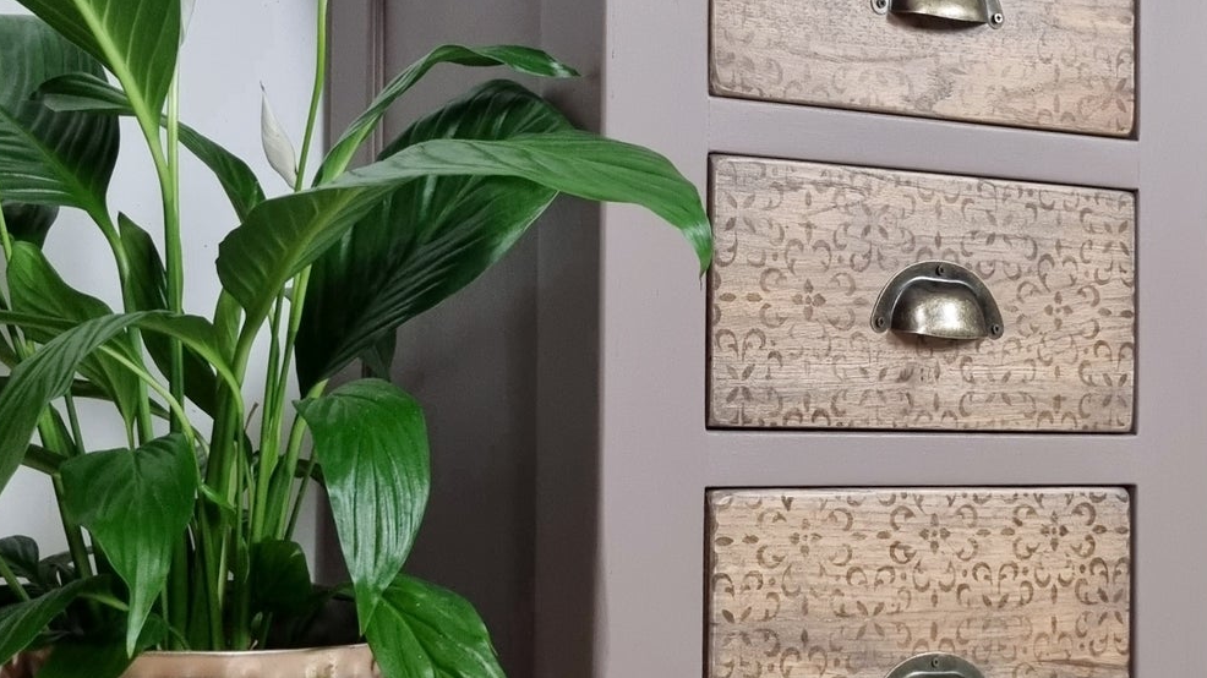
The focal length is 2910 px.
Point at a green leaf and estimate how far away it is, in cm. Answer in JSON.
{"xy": [524, 159], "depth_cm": 155.9}
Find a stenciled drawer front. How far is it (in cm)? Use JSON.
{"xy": [878, 621], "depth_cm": 179.1}
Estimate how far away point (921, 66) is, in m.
1.819
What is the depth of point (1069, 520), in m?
1.865
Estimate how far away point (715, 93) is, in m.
1.749
